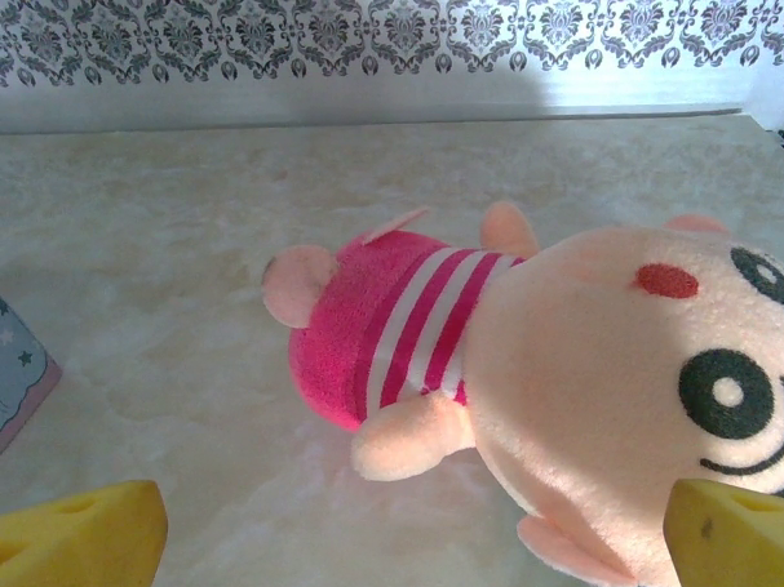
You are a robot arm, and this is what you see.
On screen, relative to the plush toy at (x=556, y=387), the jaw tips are lower.
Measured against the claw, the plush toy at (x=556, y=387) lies right.
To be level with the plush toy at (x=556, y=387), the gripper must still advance 4.1cm.
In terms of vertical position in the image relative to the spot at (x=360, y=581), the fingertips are further up.
